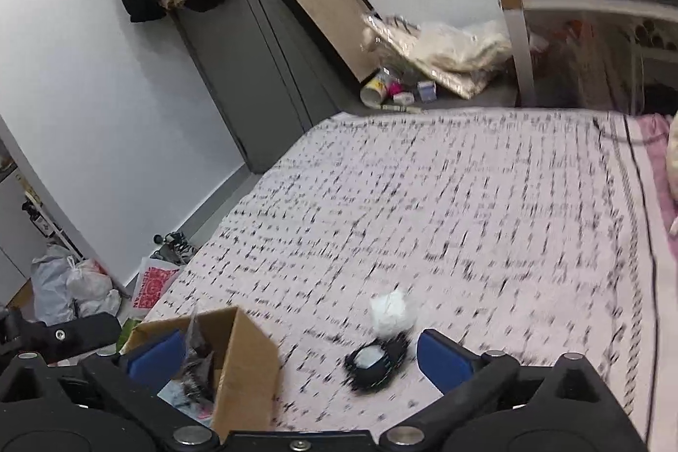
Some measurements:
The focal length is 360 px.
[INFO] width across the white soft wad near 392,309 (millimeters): 43
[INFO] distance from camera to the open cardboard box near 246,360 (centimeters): 31
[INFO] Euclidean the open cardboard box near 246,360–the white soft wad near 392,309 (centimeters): 14
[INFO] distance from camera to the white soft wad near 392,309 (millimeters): 330
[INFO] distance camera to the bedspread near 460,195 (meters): 0.45
